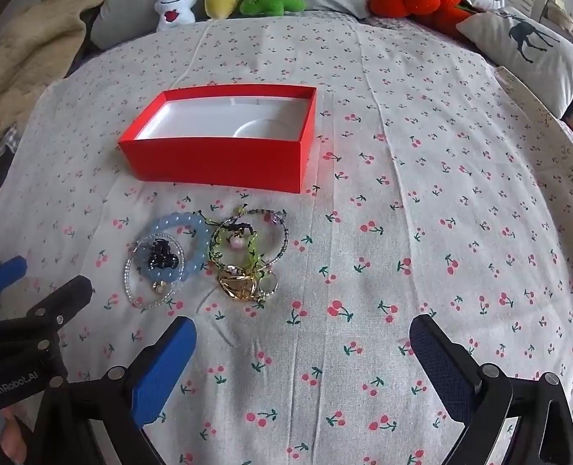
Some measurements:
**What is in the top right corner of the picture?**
A pale cushion with a dark design

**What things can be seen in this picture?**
An open box, bracelets, patterned cloth, soft toys, cushions, gripper

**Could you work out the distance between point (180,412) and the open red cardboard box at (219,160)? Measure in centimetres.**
~19.2 centimetres

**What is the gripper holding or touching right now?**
Nothing

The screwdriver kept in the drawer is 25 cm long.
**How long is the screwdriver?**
25 cm

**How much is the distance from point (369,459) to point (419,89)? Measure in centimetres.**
~46.2 centimetres

